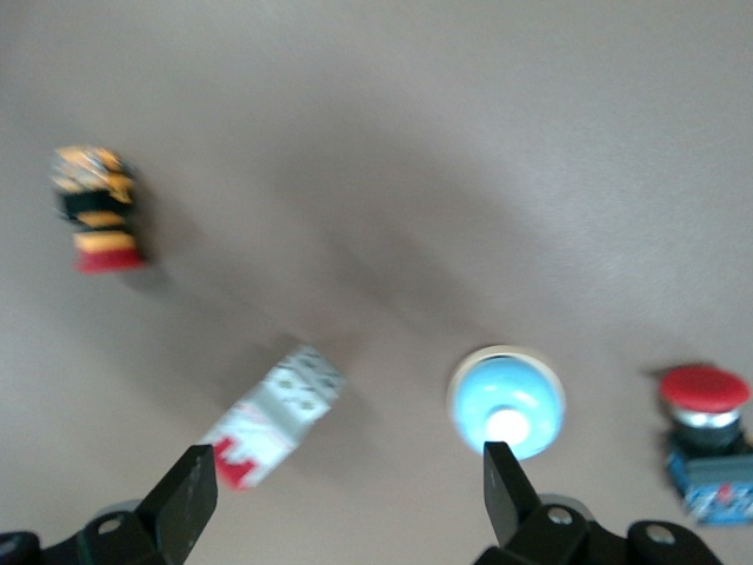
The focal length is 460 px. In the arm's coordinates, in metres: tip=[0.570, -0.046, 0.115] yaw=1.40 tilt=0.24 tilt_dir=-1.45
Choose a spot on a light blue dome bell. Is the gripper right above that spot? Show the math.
Light blue dome bell: at (506, 397)
Where the gripper would land: (405, 343)
Gap right in the image ≈ 0.060 m
Gap up in the image ≈ -0.016 m
Image right, in the arm's axes = (cos(yaw), sin(yaw)) = (cos(1.40), sin(1.40)) = (0.170, 0.985)
Image up, in the arm's axes = (-sin(yaw), cos(yaw)) = (-0.985, 0.170)
Move = gap right × image right + gap up × image up = 0.060 × (0.170, 0.985) + (-0.016) × (-0.985, 0.170) = (0.026, 0.056) m
Target = tip + move = (0.570, -0.046) + (0.026, 0.056) = (0.596, 0.010) m
Length of the move = √(0.026² + 0.056²) = 0.062 m
Lined up (within 0.02 m)? 0.062 ≥ 0.02, so no
